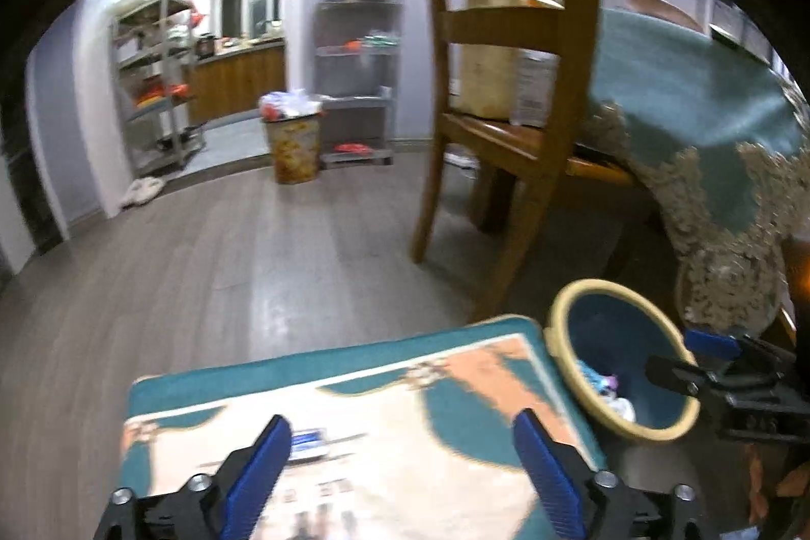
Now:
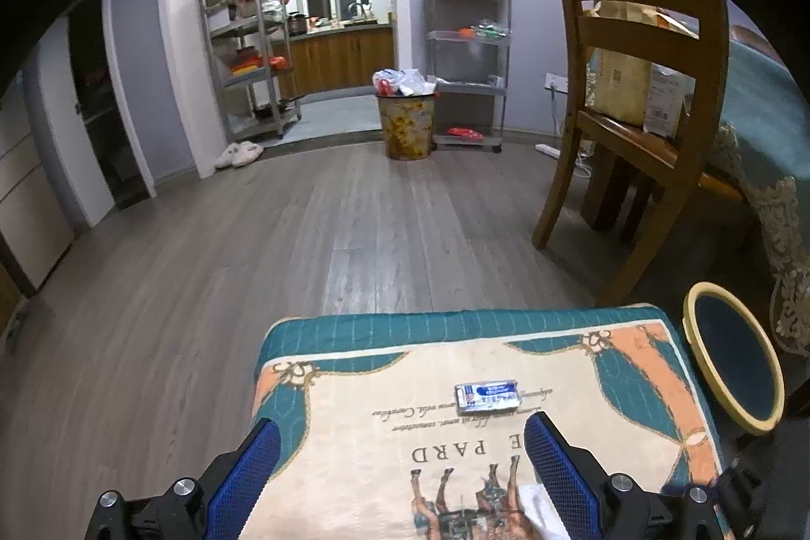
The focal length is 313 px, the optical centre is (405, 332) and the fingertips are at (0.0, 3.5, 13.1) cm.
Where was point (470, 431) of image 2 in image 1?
[280, 480]
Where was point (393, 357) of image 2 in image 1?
[215, 411]
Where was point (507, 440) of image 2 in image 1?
[315, 488]
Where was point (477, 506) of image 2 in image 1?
out of view
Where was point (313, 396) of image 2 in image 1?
[156, 452]
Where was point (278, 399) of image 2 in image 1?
[132, 455]
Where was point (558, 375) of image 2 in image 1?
[375, 416]
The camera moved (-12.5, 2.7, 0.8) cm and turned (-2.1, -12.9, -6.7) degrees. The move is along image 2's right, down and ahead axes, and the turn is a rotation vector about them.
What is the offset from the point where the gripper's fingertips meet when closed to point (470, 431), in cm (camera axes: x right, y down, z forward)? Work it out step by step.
In image 1: (280, 480)
Lens distortion: too large to triangulate
Depth: about 25.6 cm
Right of the camera: about 5.6 cm
Down from the camera: about 8.5 cm
Offset = (right, down, depth) - fingertips = (5.6, 8.5, 25.6) - (0.0, 3.5, 13.1) = (5.6, 5.0, 12.5) cm
Is that point where the fingertips would close? no
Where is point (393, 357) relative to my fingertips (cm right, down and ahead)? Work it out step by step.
In image 1: (215, 411)
Lens distortion: too large to triangulate
Depth: about 30.1 cm
Right of the camera = (x - centre x) * depth / focal length = (393 - 405) * 30.1 / 313 = -1.2 cm
Down from the camera = (y - centre y) * depth / focal length = (357 - 332) * 30.1 / 313 = 2.4 cm
Offset = (right, down, depth) - fingertips = (-1.2, 2.4, 30.1) - (0.0, 3.5, 13.1) = (-1.2, -1.1, 17.0) cm
Is that point where the fingertips would close? no
